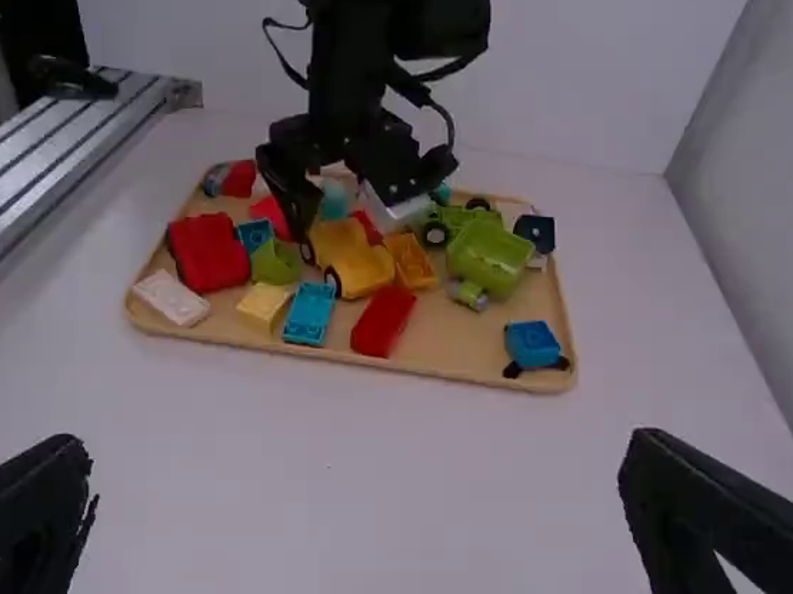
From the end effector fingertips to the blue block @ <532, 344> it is 37.7 cm.
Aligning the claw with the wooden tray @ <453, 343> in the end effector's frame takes 8.1 cm right and 19.8 cm down.
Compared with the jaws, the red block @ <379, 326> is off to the right.
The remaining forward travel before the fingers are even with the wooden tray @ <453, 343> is 32.3 cm.
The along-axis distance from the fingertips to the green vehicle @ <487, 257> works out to 38.6 cm.
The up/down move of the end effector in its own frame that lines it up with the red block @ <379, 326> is 17.2 cm down.
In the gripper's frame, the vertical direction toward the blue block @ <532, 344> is down.
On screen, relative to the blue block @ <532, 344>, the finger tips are lower.
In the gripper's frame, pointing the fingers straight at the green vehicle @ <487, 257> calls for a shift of 11.8 cm right and 14.8 cm down.
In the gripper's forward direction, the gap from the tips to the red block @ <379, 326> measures 31.0 cm.
